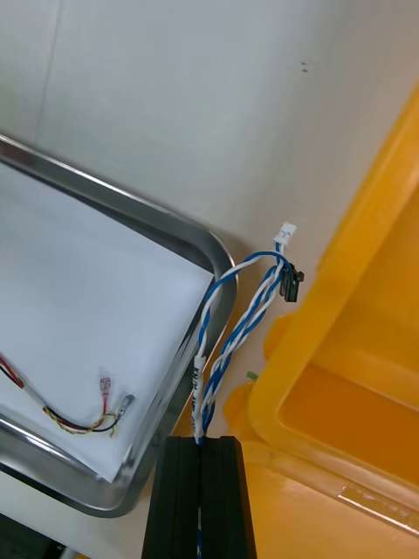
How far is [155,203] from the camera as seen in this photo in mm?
218

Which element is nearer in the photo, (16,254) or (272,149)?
(272,149)

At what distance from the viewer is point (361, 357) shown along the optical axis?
22.2 centimetres

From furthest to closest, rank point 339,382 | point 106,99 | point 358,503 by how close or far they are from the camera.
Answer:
point 339,382, point 106,99, point 358,503

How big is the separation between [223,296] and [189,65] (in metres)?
0.130

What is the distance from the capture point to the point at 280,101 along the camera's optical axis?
187 millimetres

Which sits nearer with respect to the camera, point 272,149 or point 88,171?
point 272,149

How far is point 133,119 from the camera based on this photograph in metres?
0.204

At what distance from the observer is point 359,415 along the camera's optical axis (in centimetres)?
20.2

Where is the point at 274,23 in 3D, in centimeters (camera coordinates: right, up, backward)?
(3.8, 13.3, -17.6)

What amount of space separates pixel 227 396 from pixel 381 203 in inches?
6.86

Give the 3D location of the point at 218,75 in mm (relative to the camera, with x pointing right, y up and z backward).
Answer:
(9, 112, -189)

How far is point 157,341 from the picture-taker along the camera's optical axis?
243 mm

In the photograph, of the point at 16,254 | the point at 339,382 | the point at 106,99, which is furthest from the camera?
the point at 16,254

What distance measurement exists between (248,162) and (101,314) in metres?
0.143

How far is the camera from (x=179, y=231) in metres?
0.187

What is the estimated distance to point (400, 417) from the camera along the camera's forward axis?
0.704ft

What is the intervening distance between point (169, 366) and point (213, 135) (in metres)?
0.156

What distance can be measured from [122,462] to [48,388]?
87 mm

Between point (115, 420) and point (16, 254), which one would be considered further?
point (115, 420)

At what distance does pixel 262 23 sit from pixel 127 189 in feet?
0.384

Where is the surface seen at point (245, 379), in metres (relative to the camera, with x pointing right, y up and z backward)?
(0.031, -0.071, -0.245)

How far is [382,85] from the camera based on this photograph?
17.6cm
